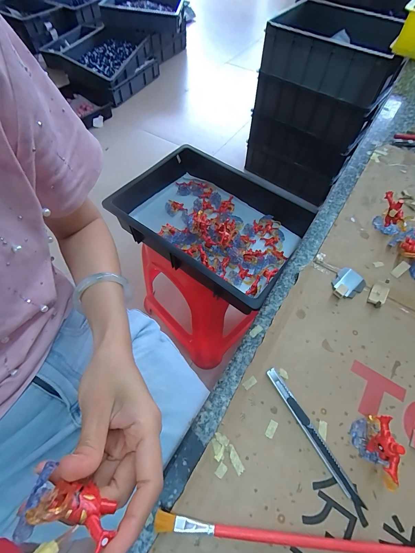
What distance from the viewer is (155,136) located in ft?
6.586

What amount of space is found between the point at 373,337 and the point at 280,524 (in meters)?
0.209

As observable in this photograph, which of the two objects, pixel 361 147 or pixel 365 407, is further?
pixel 361 147

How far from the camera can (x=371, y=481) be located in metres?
0.245

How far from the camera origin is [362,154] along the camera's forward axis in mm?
520

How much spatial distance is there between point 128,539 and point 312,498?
0.556 feet

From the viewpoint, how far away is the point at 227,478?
24.3 cm

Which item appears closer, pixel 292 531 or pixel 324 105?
pixel 292 531

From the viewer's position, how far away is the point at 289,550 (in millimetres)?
220

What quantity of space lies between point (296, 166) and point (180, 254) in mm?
1128

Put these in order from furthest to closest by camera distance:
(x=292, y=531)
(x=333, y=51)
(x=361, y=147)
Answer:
(x=333, y=51) > (x=361, y=147) > (x=292, y=531)

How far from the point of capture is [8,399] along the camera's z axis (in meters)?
0.302

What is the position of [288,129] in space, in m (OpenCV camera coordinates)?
(0.400, -0.727, 1.323)

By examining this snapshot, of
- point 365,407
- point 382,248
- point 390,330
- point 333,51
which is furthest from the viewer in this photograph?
point 333,51

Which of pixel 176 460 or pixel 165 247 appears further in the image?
pixel 165 247

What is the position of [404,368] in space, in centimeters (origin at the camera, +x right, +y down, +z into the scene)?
(21.9, 10.2, 29.7)

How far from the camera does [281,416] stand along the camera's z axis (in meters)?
0.270

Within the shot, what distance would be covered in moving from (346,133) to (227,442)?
1315 millimetres

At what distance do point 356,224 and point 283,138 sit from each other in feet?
3.864

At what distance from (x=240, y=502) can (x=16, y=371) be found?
0.265 metres

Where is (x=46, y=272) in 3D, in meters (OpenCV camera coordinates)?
(-0.188, -0.005, 0.313)

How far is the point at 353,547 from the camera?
218 mm

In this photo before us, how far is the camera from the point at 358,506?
235 millimetres
